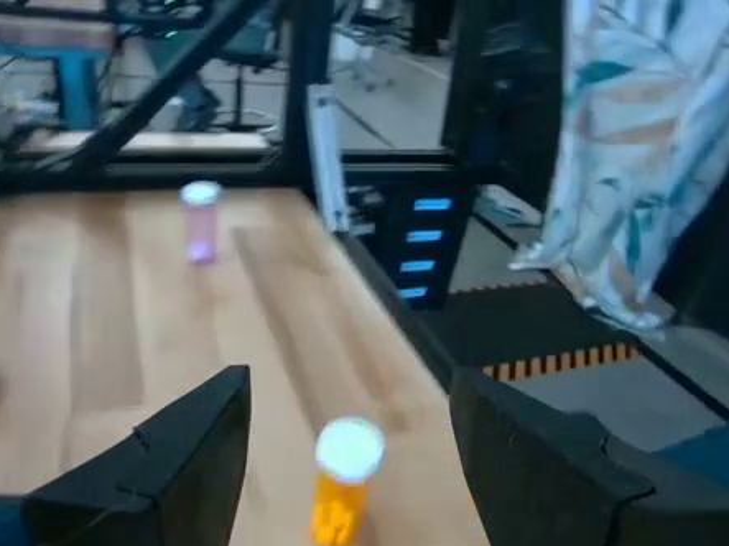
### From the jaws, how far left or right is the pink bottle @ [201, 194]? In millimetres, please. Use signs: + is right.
-97

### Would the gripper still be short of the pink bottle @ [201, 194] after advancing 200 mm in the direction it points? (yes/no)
Yes

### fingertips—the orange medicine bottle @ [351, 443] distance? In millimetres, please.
118

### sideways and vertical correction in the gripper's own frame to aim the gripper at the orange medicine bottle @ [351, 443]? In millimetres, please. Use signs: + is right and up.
(6, -75)

